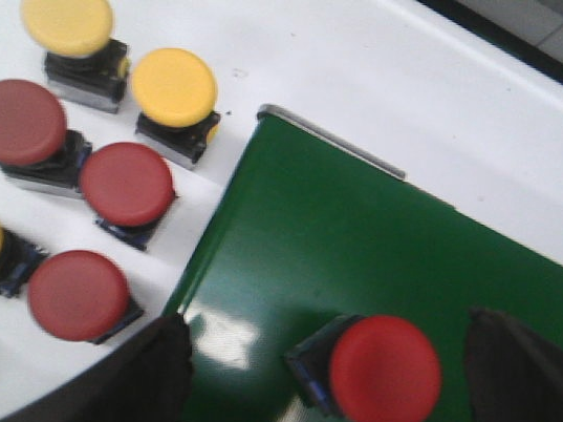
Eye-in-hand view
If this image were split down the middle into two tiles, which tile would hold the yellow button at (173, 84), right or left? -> left
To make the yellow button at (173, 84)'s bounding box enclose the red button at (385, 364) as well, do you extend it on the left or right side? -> right
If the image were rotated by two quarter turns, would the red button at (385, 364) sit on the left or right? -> left
